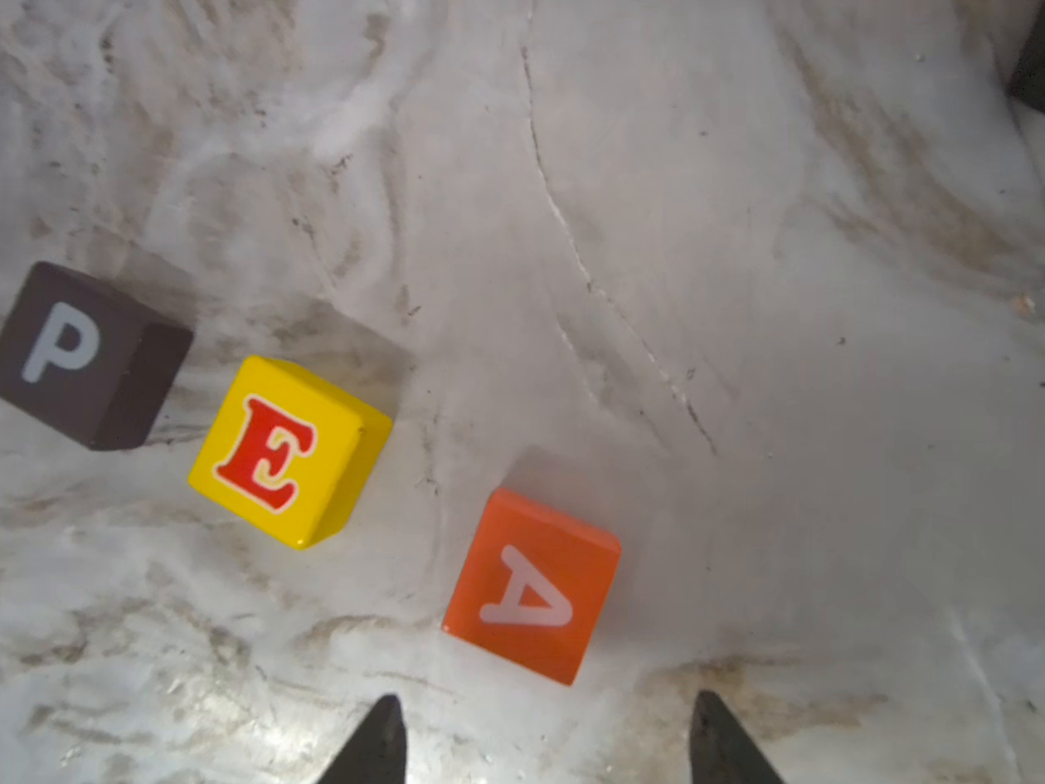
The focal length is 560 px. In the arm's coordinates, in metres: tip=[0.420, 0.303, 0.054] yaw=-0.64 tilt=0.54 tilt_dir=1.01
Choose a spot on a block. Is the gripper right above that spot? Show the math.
Block: pixel (531, 584)
Where the gripper would land: (556, 677)
Offset right in the image: about -0.006 m
Offset up in the image: about 0.018 m
Image right, in the arm's axes = (cos(yaw), sin(yaw)) = (cos(-0.64), sin(-0.64)) = (0.802, -0.597)
Image up, in the arm's axes = (-sin(yaw), cos(yaw)) = (0.597, 0.802)
Move = offset right * image right + offset up * image up = -0.006 * (0.802, -0.597) + 0.018 * (0.597, 0.802) = (0.006, 0.018) m
Target = tip + move = (0.420, 0.303) + (0.006, 0.018) = (0.426, 0.321) m
Length of the move = sqrt(0.006^2 + 0.018^2) = 0.019 m
Lined up (within 0.02 m)? 0.019 < 0.02, so yes
